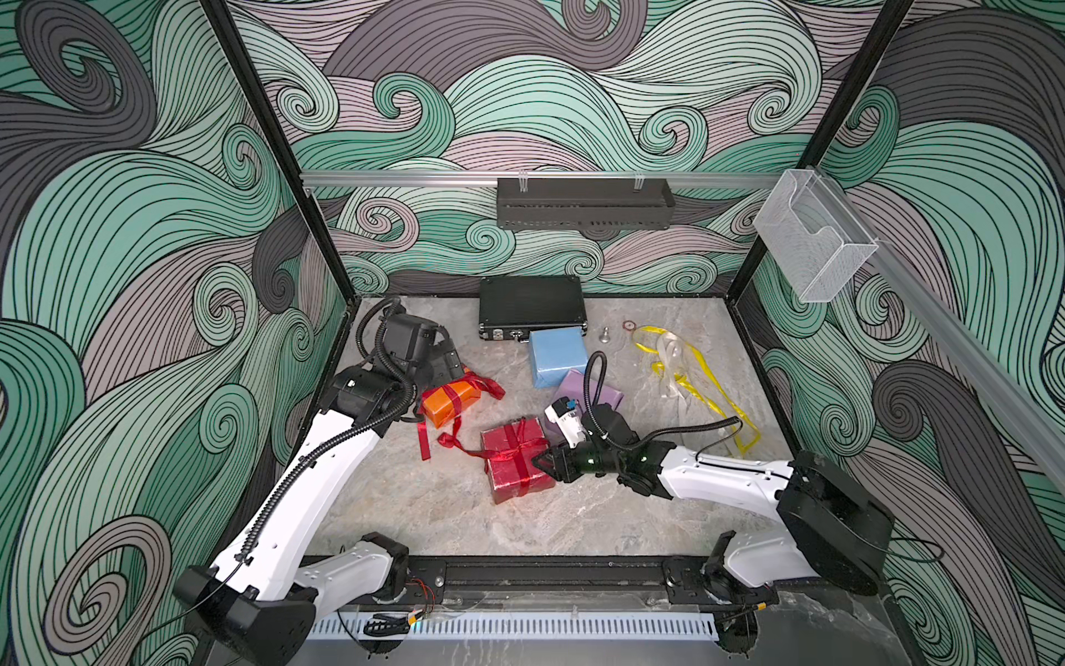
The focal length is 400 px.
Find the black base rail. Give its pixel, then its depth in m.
(459, 573), 0.775 m
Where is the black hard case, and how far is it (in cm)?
(520, 306), 116.1 cm
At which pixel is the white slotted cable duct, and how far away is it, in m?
(639, 625), 0.708 m
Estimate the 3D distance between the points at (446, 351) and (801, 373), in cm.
87.3
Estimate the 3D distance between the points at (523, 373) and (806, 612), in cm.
72.3
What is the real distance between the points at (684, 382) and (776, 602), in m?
0.474
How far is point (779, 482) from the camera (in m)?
0.472
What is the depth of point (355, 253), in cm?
116.1
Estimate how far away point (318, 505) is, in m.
0.423
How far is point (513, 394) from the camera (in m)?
1.022
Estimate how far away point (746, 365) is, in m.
1.080
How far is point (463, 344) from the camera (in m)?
1.121
